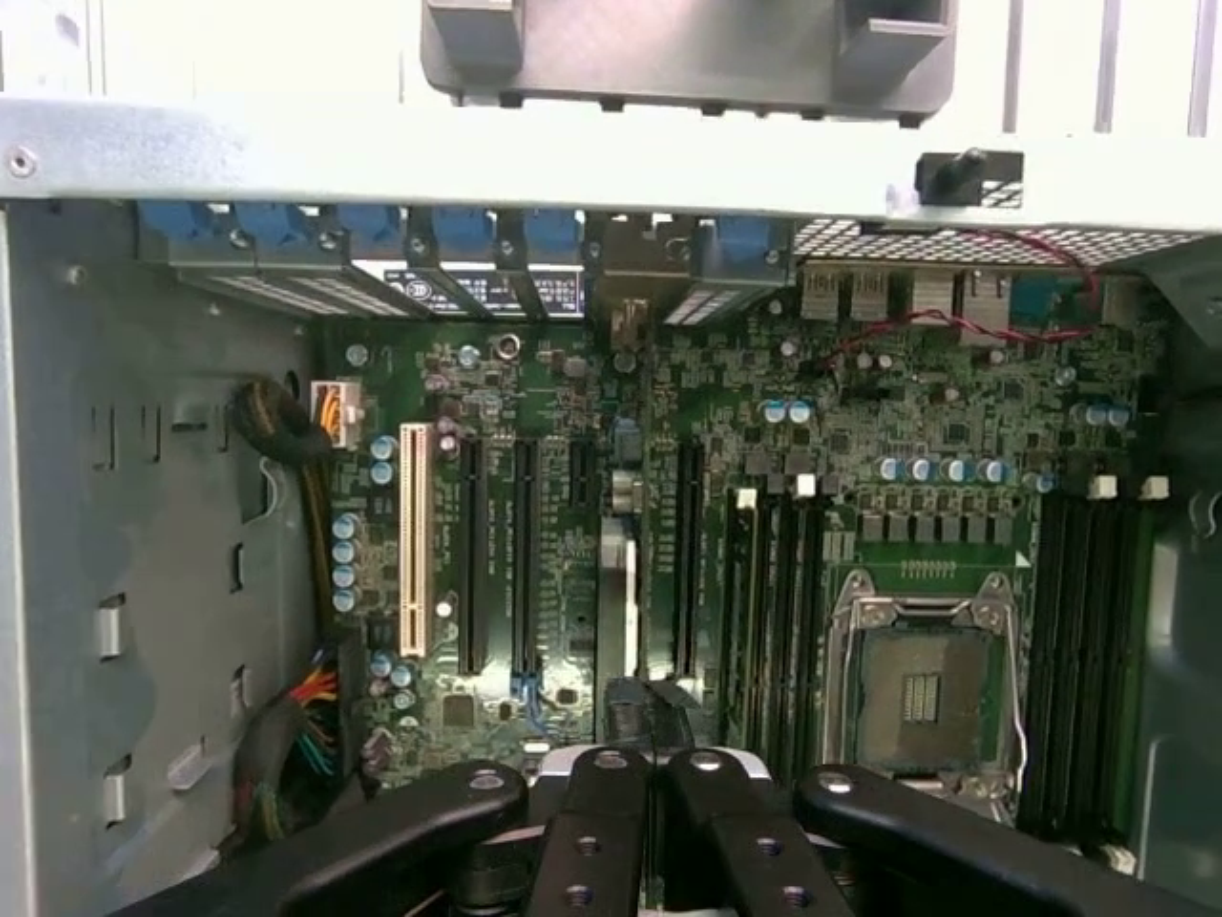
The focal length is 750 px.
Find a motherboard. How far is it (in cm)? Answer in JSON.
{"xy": [787, 514], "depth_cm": 28.7}
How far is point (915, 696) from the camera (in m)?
0.296
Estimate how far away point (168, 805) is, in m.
0.191
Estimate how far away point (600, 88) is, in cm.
28.9
